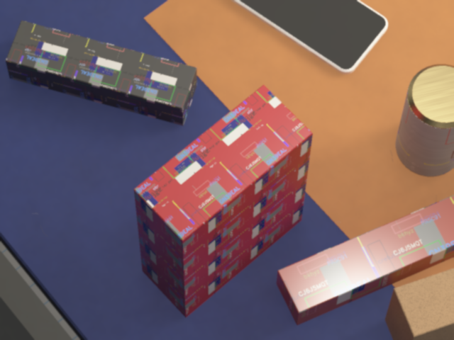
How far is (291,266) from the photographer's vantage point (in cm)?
163.5

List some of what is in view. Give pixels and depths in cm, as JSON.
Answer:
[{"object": "box", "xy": [102, 72], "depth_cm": 171.1}]

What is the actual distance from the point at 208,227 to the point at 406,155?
282 mm

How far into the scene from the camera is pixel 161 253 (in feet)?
5.116

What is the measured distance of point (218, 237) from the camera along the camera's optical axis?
153.6 centimetres

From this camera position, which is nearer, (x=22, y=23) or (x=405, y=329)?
(x=405, y=329)

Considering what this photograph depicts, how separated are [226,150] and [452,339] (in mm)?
293

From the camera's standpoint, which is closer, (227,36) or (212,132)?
(212,132)

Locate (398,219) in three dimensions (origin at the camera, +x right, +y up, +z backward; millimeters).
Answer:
(162, -47, -1655)

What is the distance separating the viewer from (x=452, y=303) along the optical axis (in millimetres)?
1567

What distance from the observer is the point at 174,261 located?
5.057 feet

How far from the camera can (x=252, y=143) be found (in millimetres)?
1503

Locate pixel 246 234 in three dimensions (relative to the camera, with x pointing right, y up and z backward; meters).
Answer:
(0.018, -0.059, -1.593)

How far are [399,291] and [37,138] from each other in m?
0.401

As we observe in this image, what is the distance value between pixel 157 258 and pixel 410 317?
234 millimetres

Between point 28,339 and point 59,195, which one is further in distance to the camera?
point 59,195

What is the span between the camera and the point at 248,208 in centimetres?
153.6

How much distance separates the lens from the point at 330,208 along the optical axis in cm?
170.0
